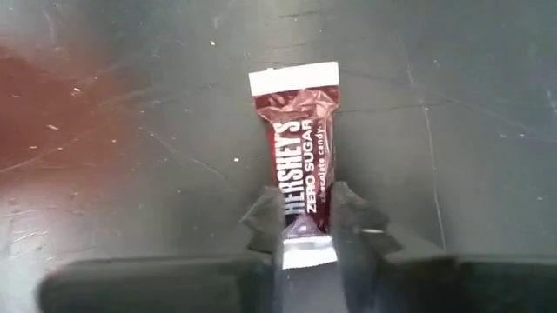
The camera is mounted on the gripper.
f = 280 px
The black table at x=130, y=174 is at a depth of 107 millimeters.
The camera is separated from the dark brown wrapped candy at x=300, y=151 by 98 millimeters.
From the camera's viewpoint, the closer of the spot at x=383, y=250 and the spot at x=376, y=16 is the spot at x=383, y=250.
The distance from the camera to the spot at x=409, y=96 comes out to 101 millimeters.
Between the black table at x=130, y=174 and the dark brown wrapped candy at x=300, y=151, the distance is 65 millimeters.
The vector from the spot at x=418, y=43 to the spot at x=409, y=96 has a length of 19 millimeters.
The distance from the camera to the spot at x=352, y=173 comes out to 103 millimeters.
